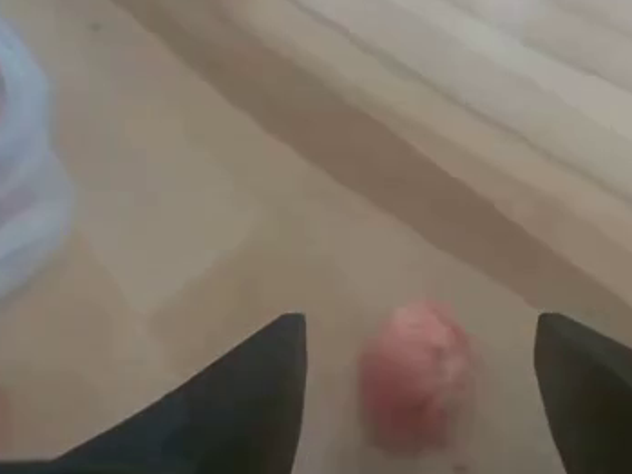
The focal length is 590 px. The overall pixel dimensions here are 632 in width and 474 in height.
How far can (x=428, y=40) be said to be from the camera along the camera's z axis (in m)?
0.208

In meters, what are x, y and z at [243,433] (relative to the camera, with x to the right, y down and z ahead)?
(-0.008, 0.023, 0.070)

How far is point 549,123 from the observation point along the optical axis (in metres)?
0.176

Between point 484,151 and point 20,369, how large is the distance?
0.469 feet

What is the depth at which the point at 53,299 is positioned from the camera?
174 millimetres

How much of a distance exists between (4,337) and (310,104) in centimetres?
11.5

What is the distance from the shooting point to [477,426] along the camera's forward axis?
131mm

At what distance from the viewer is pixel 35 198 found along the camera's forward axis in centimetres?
19.6

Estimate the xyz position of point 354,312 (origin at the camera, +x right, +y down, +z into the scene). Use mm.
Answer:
(10, 20, 153)

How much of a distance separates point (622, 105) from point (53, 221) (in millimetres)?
181

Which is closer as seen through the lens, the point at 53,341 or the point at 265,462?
the point at 265,462

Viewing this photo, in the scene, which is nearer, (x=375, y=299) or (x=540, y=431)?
(x=540, y=431)

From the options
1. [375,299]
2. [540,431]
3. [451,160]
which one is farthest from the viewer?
[451,160]

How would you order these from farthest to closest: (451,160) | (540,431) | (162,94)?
(162,94)
(451,160)
(540,431)

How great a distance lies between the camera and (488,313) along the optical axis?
0.145 m

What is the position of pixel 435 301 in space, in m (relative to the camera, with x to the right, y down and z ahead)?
(0.031, 0.017, 0.150)

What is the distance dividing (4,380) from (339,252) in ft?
0.308

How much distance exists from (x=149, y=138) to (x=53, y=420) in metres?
0.095

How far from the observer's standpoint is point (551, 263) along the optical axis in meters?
0.150

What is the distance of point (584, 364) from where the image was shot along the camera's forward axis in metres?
0.083

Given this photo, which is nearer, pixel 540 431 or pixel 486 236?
pixel 540 431

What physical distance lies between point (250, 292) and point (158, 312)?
0.084 ft

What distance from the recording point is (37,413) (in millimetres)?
154
